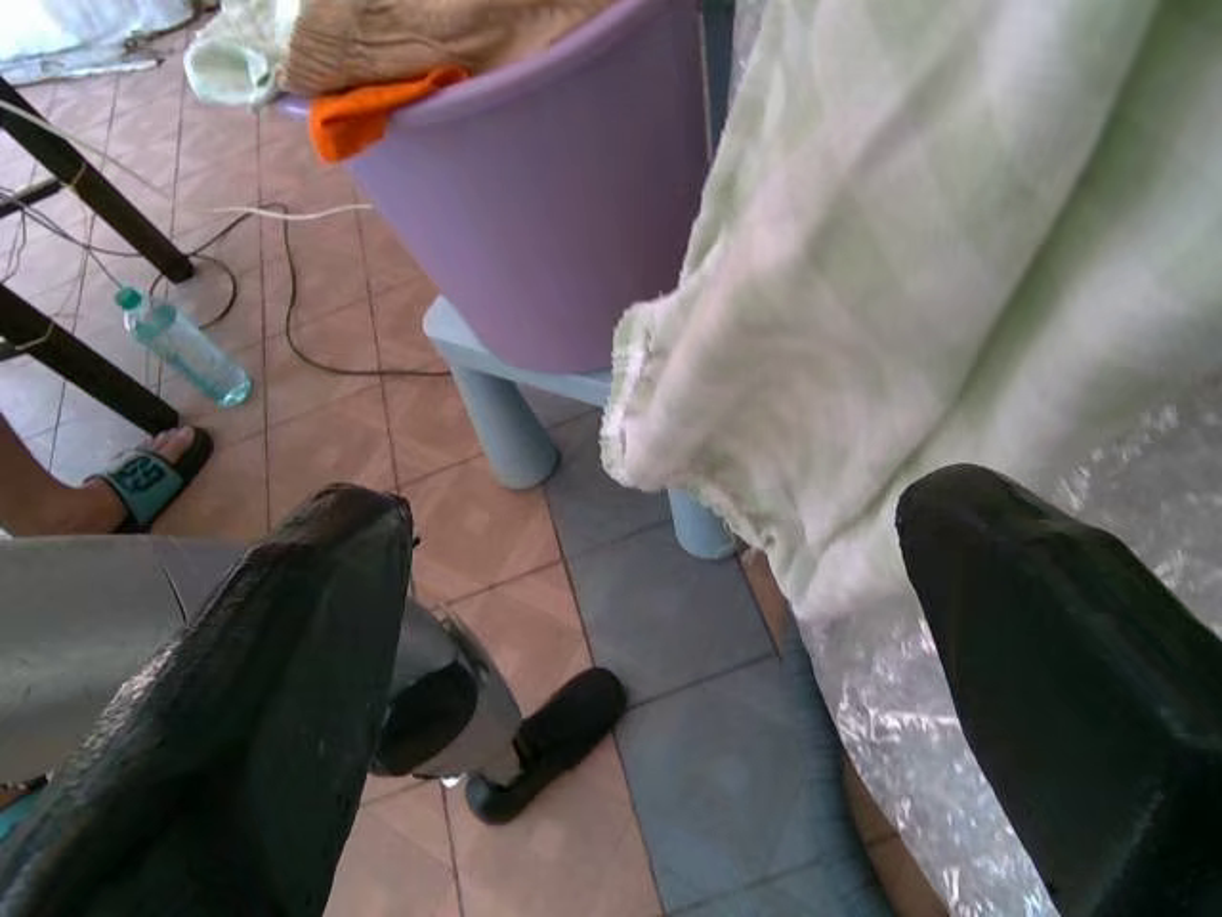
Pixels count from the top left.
**How far from the cloth at (350, 119) is the bottle at (155, 323) in cm? Answer in a sentence.**
The bottle at (155, 323) and the cloth at (350, 119) are 82.4 centimeters apart.

**Which object, the bottle or the cloth at (350, 119), has more distance to the camera? Answer in a sentence.**
Of the pair the bottle and the cloth at (350, 119), the one farther out is the bottle.

**How wide is the bottle where the fingers would close on it in cm? Answer in a sentence.**
A grasp on the bottle requires a jaw opening of about 6.6 centimeters.

**In the real world, how long is the bottle in cm? Answer in a sentence.**
End to end, the bottle spans about 22.9 centimeters.

